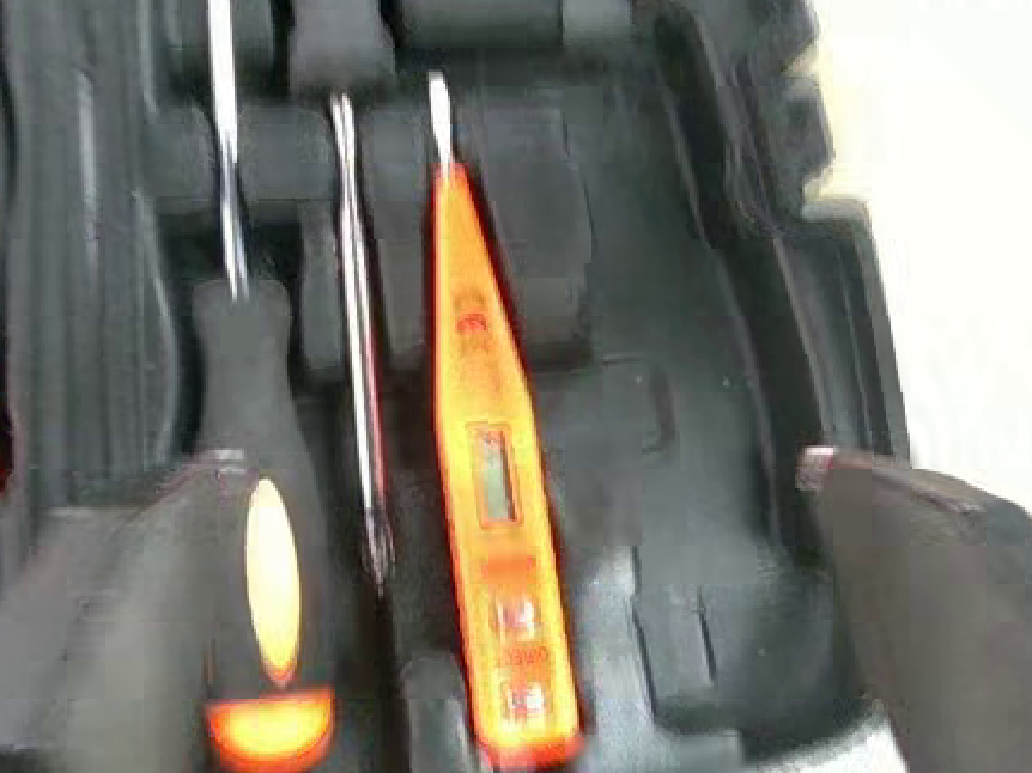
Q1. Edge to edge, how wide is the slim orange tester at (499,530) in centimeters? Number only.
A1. 1.7

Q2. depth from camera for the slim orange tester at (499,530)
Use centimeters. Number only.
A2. 15.7

